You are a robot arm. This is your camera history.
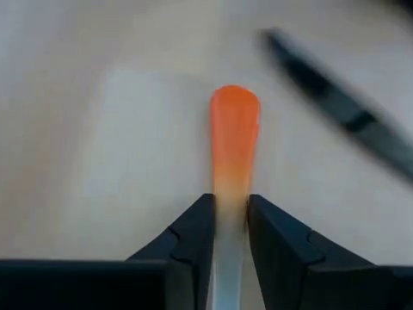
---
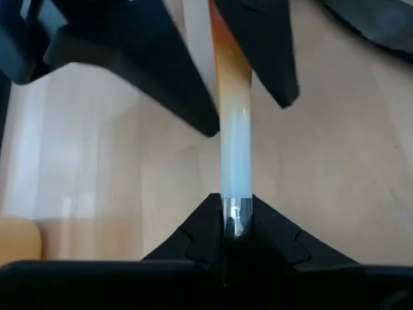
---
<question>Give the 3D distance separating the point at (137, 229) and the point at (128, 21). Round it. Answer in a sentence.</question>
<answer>The estimated distance from the point at (128, 21) to the point at (137, 229) is 5 in.</answer>
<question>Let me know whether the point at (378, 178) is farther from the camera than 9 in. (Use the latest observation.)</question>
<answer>No.</answer>
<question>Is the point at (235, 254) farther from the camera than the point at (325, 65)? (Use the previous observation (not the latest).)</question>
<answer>No.</answer>
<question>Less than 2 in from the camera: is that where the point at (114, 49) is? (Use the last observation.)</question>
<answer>No.</answer>
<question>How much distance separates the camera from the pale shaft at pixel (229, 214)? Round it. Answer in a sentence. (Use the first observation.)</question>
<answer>Measured from the camera, the pale shaft at pixel (229, 214) is 4 in away.</answer>
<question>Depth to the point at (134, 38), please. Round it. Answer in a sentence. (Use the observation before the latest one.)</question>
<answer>From the lens, the point at (134, 38) is about 5 in away.</answer>
